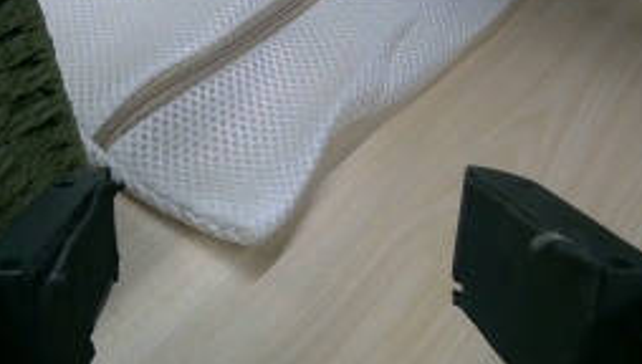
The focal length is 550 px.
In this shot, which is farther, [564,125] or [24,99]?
[564,125]

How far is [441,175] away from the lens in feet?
0.790

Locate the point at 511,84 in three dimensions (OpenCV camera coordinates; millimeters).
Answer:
(92, -48, 283)

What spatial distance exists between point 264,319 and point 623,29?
0.270 metres

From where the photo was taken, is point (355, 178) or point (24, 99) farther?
point (355, 178)

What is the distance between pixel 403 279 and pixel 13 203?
0.138m

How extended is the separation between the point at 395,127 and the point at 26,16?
16.3cm

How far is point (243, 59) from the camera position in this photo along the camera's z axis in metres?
0.258

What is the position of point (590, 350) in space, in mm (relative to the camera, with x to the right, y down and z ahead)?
(33, 21, 74)

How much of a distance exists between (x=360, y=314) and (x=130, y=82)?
0.140 meters

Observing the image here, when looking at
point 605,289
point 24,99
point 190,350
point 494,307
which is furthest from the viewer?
point 190,350

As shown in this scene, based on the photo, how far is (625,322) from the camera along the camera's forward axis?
0.073 m

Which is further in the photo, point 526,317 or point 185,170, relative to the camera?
point 185,170

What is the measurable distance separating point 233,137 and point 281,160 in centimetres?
2.3

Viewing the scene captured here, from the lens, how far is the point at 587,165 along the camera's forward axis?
26.0 cm

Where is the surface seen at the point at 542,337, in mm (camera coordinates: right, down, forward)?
(30, 22, 82)

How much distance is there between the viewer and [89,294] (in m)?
0.081

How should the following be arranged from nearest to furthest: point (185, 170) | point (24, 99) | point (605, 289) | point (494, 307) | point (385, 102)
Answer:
point (605, 289), point (494, 307), point (24, 99), point (185, 170), point (385, 102)

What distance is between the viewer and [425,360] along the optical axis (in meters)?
0.193

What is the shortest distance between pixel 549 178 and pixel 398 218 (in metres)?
0.075

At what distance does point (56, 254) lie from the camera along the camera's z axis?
0.070m

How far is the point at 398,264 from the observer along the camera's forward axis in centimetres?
21.2

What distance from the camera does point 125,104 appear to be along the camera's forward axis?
0.228 metres
